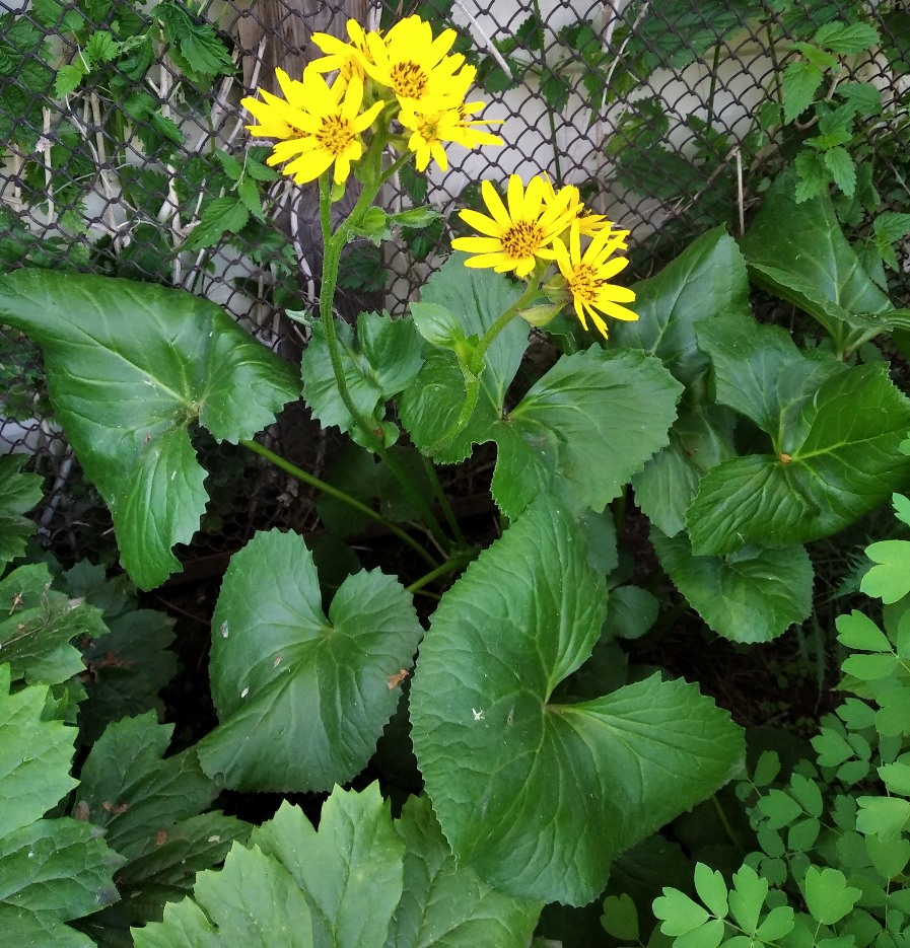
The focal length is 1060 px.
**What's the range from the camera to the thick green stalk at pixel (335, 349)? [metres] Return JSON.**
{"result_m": 0.816}

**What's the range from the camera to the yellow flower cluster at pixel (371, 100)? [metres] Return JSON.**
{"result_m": 0.701}

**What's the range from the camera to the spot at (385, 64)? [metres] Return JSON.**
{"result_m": 0.681}

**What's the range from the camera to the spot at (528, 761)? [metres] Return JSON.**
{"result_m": 0.759}

